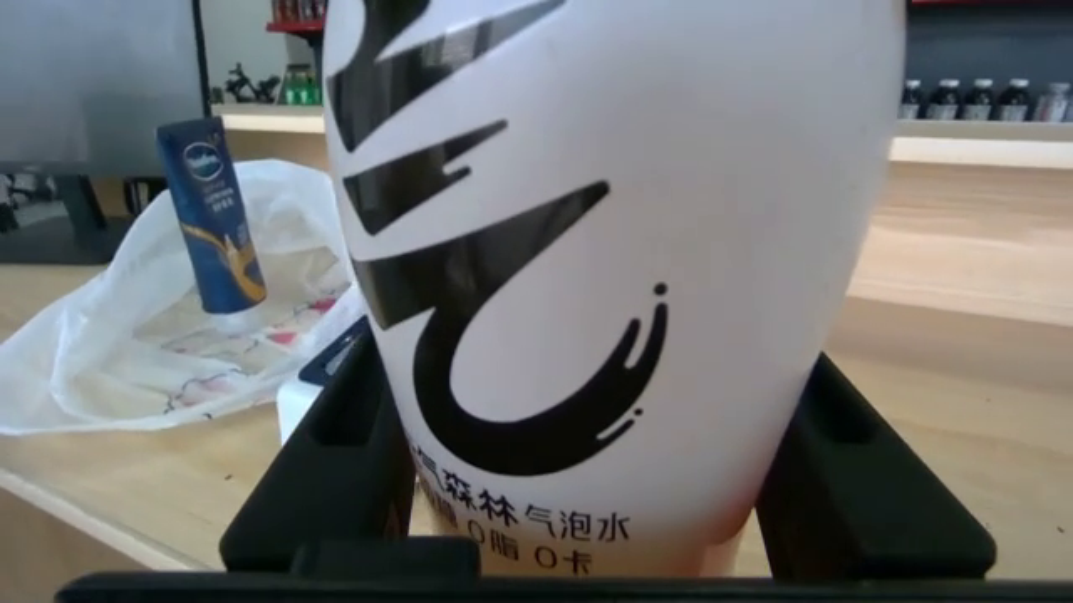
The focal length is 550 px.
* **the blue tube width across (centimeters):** 5.9
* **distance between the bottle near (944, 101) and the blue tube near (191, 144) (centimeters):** 184.3
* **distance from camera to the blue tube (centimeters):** 47.1
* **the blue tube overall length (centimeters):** 17.2
